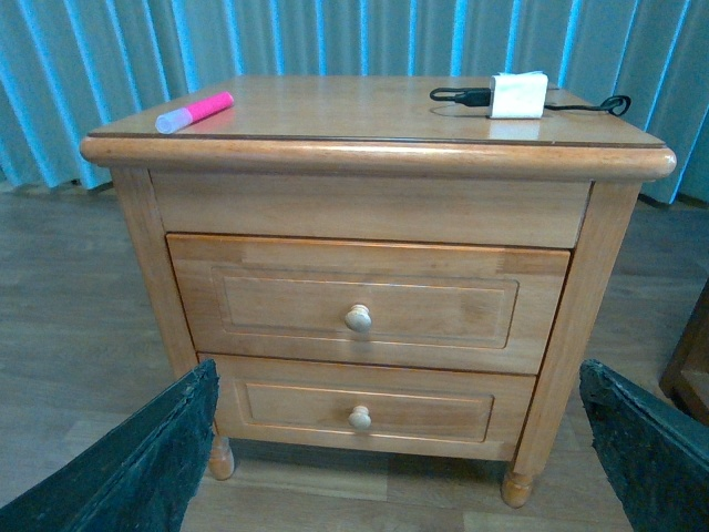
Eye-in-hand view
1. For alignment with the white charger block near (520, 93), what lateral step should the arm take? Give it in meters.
right by 0.14m
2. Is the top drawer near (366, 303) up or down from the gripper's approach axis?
down
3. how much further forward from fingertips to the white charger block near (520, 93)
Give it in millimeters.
about 340mm
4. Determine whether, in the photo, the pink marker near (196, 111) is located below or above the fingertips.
above
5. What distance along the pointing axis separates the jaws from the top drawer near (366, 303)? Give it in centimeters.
about 28cm
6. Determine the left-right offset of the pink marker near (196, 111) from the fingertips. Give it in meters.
left by 0.15m
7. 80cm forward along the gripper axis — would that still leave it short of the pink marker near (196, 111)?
no
